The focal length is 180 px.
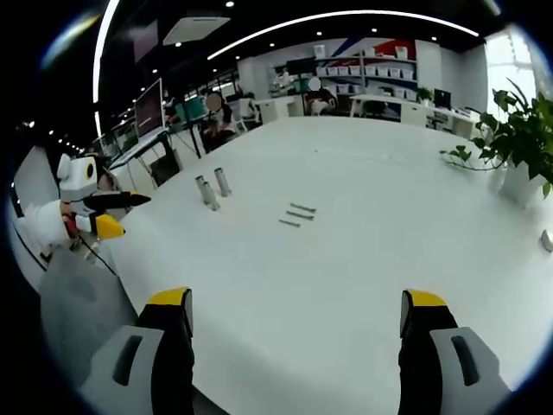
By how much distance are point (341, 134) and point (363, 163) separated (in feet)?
0.944

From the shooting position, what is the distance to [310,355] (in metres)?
0.138

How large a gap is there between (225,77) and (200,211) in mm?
5965

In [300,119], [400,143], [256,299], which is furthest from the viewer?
[300,119]

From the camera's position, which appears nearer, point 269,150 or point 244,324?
point 244,324

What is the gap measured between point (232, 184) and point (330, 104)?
14.265 ft

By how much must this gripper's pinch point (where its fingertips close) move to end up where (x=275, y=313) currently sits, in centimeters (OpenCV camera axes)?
(-1.7, 5.2, 5.7)

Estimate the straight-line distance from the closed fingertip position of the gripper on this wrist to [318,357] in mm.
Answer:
85

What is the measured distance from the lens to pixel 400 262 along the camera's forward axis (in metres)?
0.201

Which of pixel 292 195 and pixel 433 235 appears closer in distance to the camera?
pixel 433 235

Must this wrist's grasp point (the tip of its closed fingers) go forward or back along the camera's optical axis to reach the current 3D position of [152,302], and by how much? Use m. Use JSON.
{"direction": "back", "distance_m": 0.065}

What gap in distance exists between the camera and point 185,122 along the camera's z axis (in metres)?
1.548

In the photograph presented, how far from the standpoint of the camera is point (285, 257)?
0.803ft

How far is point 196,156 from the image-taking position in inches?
76.62

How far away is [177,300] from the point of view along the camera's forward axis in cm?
6.7

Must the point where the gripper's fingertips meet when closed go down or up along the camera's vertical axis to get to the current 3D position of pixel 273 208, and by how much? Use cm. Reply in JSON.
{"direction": "up", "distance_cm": 6.7}

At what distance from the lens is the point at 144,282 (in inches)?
9.10

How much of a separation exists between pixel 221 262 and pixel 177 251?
0.344ft

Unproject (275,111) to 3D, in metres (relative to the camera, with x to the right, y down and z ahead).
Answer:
(-0.208, -1.802, 2.974)

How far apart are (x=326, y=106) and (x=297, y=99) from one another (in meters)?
0.841

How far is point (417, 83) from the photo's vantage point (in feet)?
9.173

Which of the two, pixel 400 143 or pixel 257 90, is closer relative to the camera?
pixel 400 143

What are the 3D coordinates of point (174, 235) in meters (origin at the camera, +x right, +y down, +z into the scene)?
(-0.225, 0.048, 0.319)

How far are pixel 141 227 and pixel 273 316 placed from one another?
1.360 ft

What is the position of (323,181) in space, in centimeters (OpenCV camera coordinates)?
(7.9, -6.6, 38.7)

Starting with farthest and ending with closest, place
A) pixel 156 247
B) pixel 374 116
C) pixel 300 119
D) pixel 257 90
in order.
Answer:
pixel 257 90 → pixel 374 116 → pixel 300 119 → pixel 156 247

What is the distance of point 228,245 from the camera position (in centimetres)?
27.8
